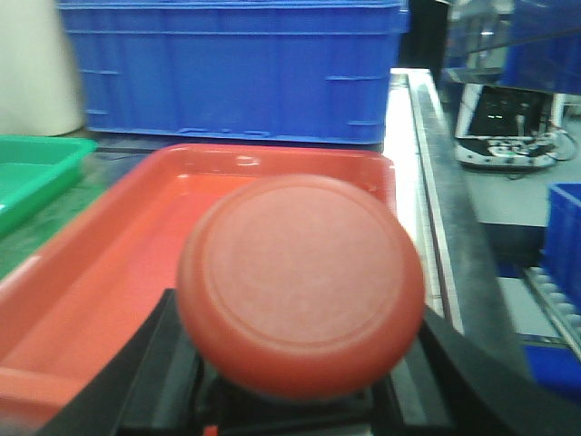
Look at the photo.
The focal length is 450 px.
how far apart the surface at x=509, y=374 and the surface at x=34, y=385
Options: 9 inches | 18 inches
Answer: 9 inches
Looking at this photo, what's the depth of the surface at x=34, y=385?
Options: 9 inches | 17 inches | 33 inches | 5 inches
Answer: 9 inches
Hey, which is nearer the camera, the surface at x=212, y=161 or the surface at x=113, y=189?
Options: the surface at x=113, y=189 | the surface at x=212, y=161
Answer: the surface at x=113, y=189
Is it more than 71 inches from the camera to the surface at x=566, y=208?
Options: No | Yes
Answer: No
